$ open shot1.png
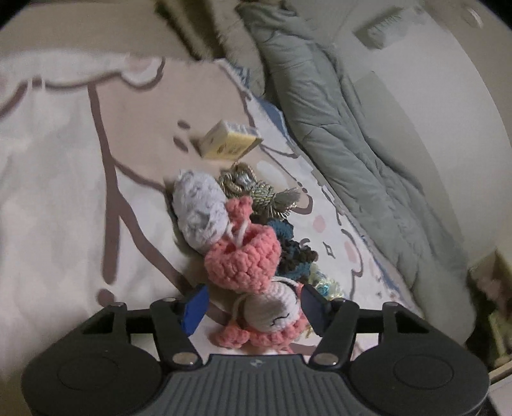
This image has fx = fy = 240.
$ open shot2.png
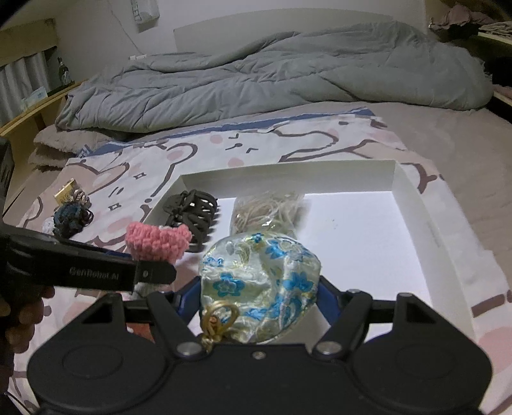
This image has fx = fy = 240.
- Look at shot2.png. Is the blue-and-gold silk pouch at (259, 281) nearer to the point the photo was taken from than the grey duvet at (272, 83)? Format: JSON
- {"estimate": true}
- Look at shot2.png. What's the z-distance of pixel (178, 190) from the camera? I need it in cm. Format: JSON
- {"estimate_cm": 33.2}
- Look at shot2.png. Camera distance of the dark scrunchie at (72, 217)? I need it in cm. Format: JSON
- {"estimate_cm": 33.5}
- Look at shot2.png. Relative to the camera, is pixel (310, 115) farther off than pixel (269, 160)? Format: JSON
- {"estimate": true}
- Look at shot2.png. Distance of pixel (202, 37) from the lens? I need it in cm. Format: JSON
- {"estimate_cm": 92.0}
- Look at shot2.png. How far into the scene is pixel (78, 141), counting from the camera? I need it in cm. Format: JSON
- {"estimate_cm": 64.5}
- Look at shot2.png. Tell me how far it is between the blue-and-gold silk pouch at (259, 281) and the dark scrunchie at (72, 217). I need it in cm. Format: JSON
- {"estimate_cm": 40.7}
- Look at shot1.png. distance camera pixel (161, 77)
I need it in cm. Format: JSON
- {"estimate_cm": 26.2}
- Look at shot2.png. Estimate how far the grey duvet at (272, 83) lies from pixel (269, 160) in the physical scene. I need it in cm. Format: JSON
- {"estimate_cm": 40.1}
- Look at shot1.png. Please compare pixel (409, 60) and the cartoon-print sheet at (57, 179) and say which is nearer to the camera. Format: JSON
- {"estimate": "cartoon-print sheet at (57, 179)"}
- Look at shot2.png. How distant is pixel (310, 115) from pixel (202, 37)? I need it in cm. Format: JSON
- {"estimate_cm": 85.9}
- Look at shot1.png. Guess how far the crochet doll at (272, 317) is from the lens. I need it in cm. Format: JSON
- {"estimate_cm": 16.9}
